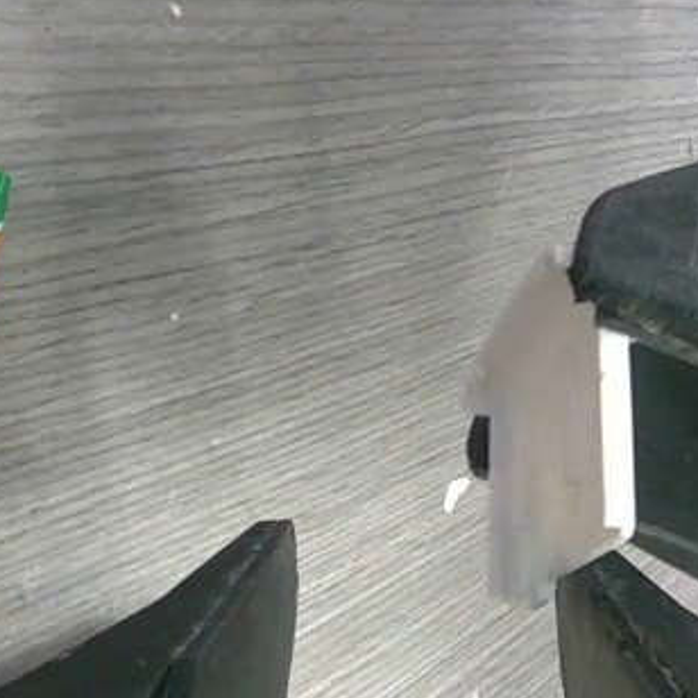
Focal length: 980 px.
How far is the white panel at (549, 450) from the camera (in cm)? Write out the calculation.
Real size ≈ 4.1 cm
Edges: (543, 257), (554, 590)
Size in pixels = √((554 - 543)² + (590 - 257)²) = 333 px
Distance = focal length · real size / size in pixels = 980 · 4.1 / 333 = 12.1 cm
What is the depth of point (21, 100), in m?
0.151
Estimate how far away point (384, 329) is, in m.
0.222
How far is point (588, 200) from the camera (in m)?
0.281
